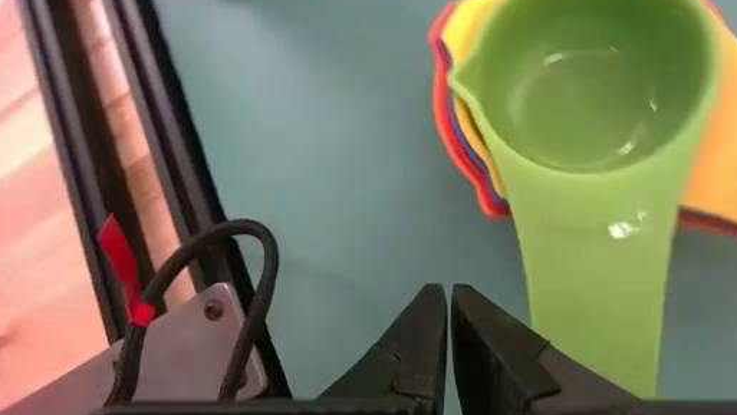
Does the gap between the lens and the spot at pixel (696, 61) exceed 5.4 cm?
yes
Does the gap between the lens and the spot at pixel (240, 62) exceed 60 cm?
no
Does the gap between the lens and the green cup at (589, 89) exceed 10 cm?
yes
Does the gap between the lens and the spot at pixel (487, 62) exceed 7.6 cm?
yes
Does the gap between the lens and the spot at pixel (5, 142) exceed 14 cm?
yes
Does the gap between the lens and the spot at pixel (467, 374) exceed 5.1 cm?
yes
